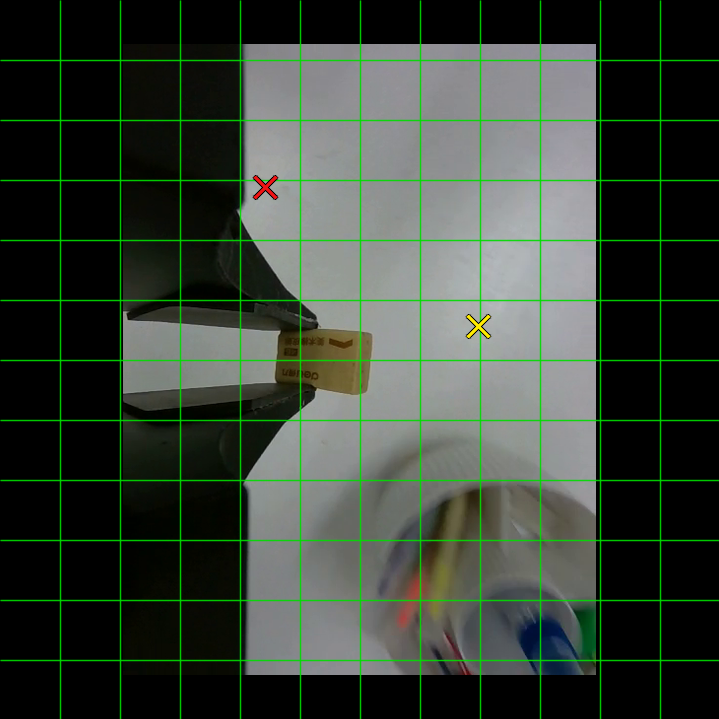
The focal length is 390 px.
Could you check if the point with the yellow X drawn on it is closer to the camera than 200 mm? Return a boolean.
false
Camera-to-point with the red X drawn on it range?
293 mm
